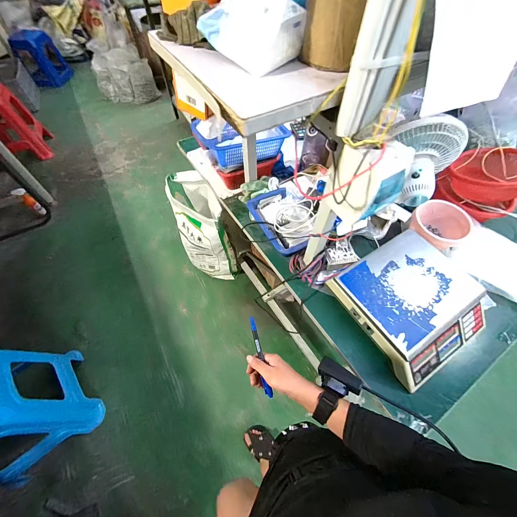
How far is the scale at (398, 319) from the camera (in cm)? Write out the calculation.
Edges: (367, 254), (447, 361)
True size: about 32.8 cm
Apparent size = sqrt((447 - 367)^2 + (361 - 254)^2) = 134 px
Focal length: about 240 px
Depth = focal length * true size / apparent size = 240 * 32.8 / 134 = 58.7 cm
